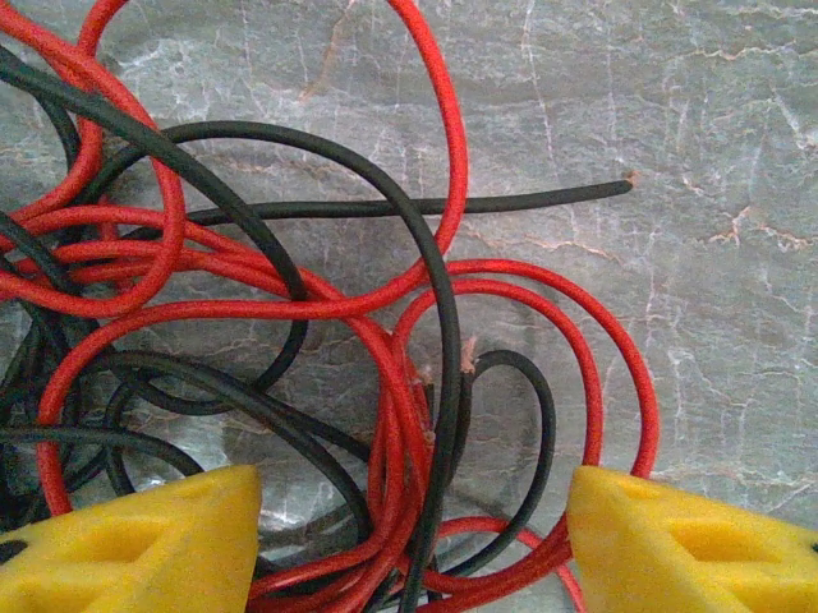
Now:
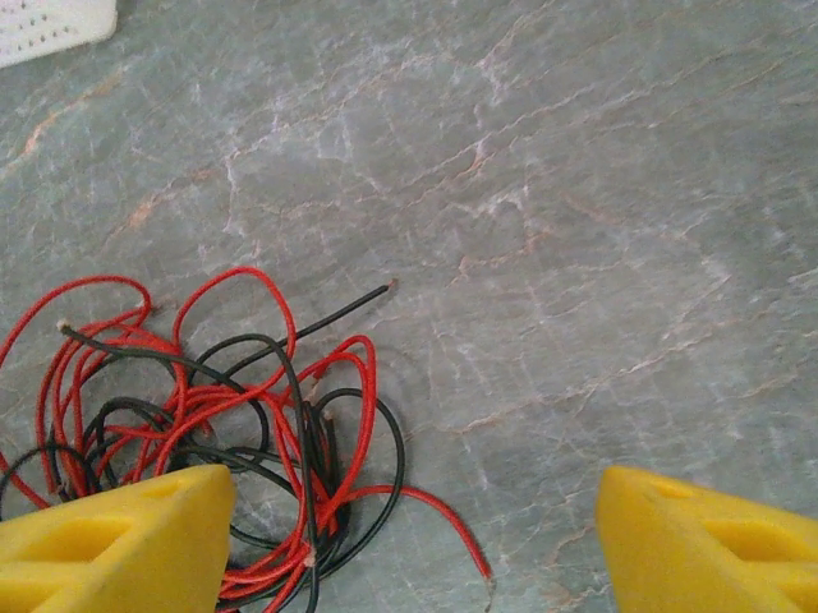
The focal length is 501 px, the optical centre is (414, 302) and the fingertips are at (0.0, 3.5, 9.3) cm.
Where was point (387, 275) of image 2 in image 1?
[617, 166]
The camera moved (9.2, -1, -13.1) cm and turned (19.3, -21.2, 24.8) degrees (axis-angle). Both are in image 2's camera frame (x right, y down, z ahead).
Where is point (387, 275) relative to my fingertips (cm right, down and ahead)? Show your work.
Match in image 1: (617, 166)
Lens distortion: small
Corrected for the turn = (617, 166) rotated by (-19.3, 21.2, -24.8) degrees = (794, 197)
Parallax in x = 794 - 387 = 407 px
Pixels from centre = 794 - 414 = 380 px
Depth = (focal length × move right - pixels from centre × move ahead) / parallax = (501 × 9.2 - 380 × (-13.1)) / 407 = (4609.2 - (-4978)) / 407 = 9587.2 / 407 = 23.6 cm
Right of the camera = (x - centre x) × depth / focal length = (387 - 414) × 23.6 / 501 = -1.3 cm
Down from the camera = (y - centre y) × depth / focal length = (275 - 302) × 23.6 / 501 = -1.3 cm
Offset = (right, down, depth) - fingertips = (-1.3, -1.3, 23.6) - (0.0, 3.5, 9.3) = (-1.3, -4.8, 14.3) cm
Between the fingers? no
